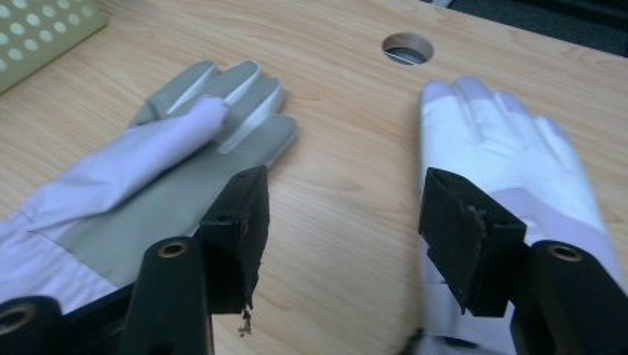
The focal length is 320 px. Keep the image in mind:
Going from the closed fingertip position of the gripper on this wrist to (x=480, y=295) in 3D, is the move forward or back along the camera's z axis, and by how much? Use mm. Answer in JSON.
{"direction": "back", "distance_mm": 39}

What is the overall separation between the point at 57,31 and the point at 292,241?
29.7cm

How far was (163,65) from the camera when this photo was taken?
11.84 inches

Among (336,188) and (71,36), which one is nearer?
(336,188)

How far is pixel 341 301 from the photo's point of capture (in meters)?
0.19

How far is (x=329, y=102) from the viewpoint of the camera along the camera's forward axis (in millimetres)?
275

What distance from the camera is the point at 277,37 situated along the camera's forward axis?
0.32m

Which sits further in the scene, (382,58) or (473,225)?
(382,58)

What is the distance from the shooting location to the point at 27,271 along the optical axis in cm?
16.8

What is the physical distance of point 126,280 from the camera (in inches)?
6.58

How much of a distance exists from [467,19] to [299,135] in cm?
23.3

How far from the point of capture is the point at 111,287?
16.5cm

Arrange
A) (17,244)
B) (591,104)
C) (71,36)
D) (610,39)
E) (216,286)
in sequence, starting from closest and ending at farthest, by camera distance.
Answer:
(216,286), (17,244), (591,104), (71,36), (610,39)

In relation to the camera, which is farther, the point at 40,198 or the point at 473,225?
the point at 40,198

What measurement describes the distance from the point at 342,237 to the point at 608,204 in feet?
0.61

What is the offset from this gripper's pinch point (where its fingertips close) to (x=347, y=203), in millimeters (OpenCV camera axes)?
(15, 12, 111)

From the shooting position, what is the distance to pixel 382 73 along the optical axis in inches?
11.59

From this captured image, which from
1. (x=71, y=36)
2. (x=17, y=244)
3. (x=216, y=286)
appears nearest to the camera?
(x=216, y=286)

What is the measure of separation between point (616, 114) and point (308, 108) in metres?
0.26

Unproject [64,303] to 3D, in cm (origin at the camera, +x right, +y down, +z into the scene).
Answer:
(-12.4, 6.3, 16.0)

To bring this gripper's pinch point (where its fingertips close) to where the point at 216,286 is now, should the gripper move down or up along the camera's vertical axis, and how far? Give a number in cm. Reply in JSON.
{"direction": "down", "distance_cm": 1.8}

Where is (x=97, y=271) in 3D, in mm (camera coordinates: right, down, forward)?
(-114, 50, 168)

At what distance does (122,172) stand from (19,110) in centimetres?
16.6

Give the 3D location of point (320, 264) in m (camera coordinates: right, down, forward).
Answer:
(0.004, 0.054, 0.202)

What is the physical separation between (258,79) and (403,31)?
165 millimetres

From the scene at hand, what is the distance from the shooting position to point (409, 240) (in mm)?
209

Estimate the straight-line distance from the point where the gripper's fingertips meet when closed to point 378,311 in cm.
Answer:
10.7
